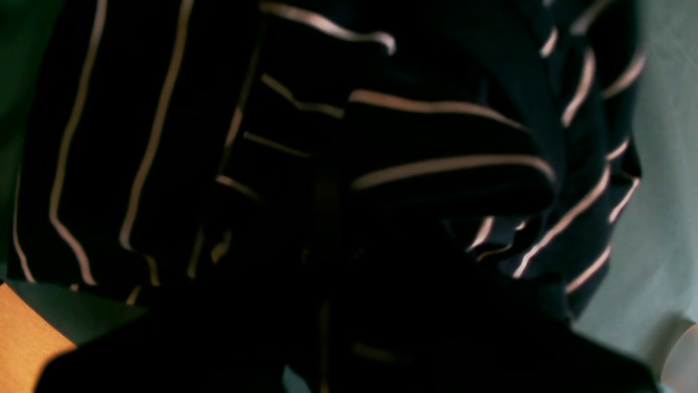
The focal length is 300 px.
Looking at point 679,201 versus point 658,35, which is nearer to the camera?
point 658,35

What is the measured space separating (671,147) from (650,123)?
0.032 m

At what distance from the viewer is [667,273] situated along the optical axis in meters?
0.254

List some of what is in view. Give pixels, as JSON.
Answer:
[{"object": "t-shirt", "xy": [137, 136]}]

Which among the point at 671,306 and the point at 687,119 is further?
the point at 671,306

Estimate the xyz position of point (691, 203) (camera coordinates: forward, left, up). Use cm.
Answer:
(23.9, -28.0, -0.6)

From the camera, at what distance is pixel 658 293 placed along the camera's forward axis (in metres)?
0.258

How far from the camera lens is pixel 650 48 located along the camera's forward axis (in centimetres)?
19.3

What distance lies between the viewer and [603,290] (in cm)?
23.9

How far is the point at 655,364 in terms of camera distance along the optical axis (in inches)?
11.21

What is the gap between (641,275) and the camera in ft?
0.807

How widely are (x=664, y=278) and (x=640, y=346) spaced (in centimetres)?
7.0

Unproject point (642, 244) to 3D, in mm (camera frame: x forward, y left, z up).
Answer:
(236, -235, -38)

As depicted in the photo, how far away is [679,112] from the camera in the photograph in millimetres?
212

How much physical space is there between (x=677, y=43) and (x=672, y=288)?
0.206 meters

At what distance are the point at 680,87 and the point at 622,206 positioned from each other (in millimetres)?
92

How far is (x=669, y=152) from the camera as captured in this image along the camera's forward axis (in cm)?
22.0

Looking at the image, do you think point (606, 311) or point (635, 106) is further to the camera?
point (606, 311)
